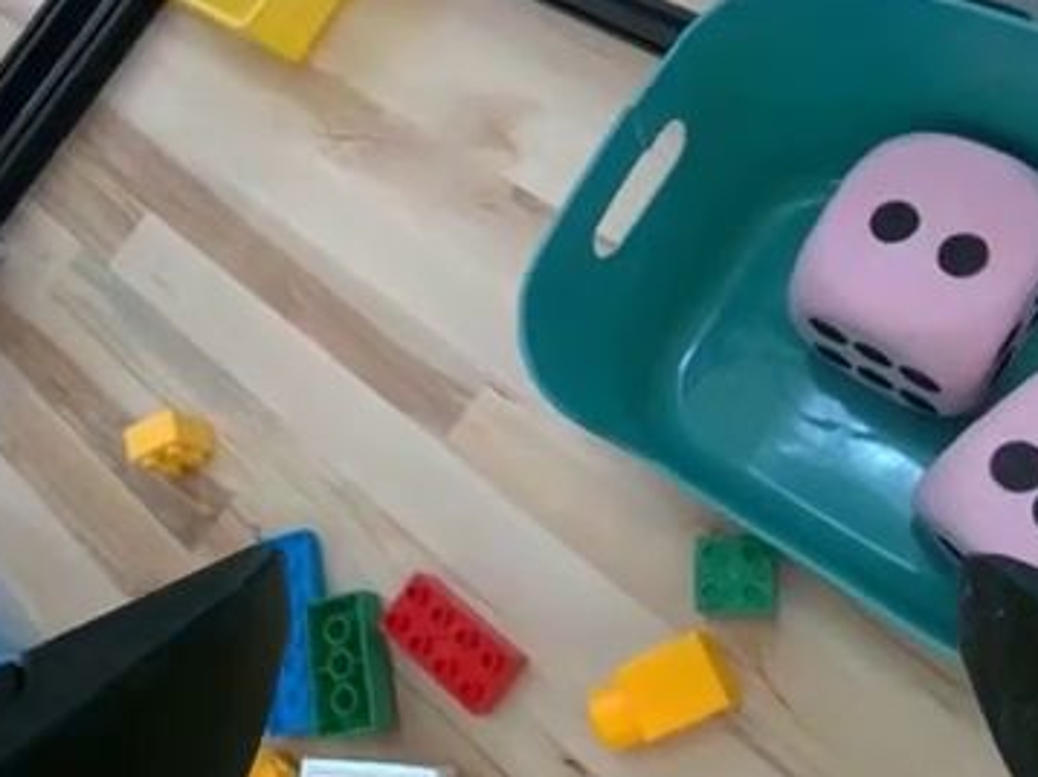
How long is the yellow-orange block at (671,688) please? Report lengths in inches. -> 2.3 inches end to end.
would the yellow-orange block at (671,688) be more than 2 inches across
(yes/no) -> No
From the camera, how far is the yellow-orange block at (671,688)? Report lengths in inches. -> The depth is 14.7 inches.
